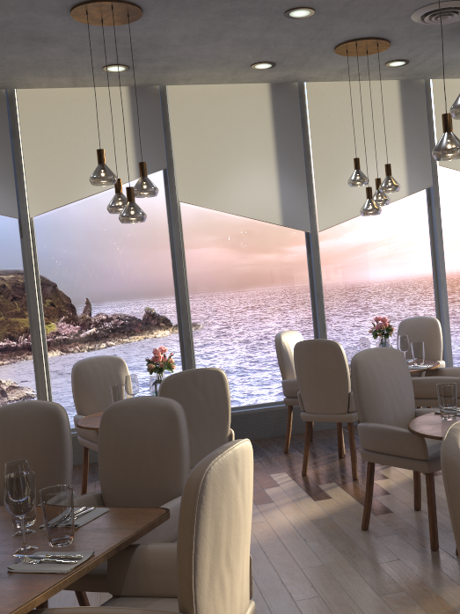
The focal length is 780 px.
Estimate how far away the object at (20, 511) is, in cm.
244.3
